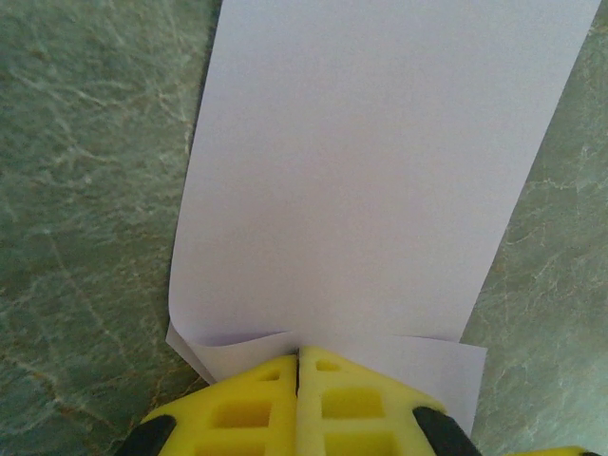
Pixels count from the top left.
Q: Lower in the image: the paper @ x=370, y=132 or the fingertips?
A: The fingertips are lower in the image.
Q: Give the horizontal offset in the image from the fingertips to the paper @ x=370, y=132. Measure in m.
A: Estimate: 0.015 m to the right.
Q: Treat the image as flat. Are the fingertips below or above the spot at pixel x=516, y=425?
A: In the image, the fingertips are above the spot at pixel x=516, y=425.
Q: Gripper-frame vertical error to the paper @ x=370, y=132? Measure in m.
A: Move 0.055 m up.
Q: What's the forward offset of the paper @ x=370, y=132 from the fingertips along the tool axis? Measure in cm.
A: The paper @ x=370, y=132 is 1.7 cm ahead.
